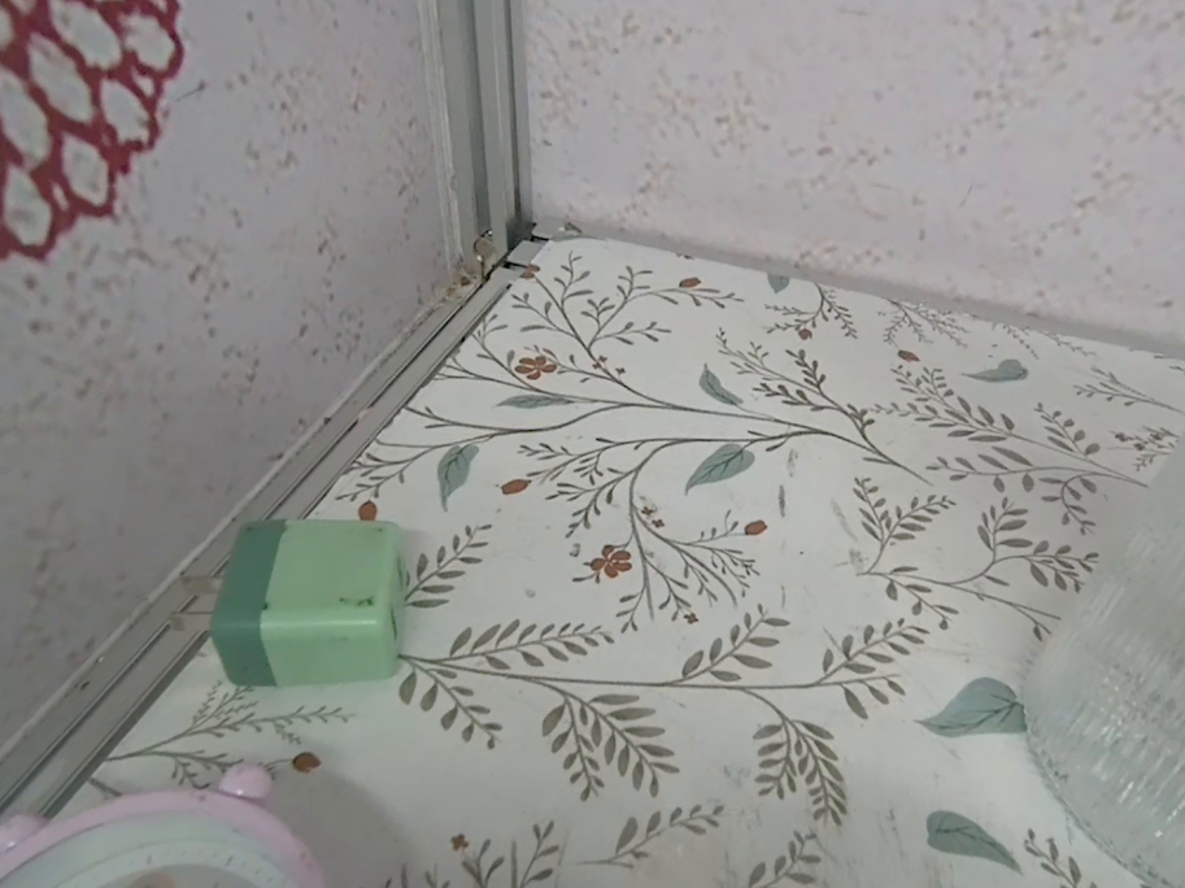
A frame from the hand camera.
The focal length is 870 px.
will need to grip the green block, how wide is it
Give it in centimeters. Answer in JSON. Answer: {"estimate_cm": 4.5}
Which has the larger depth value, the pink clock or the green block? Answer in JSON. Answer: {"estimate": "green block"}
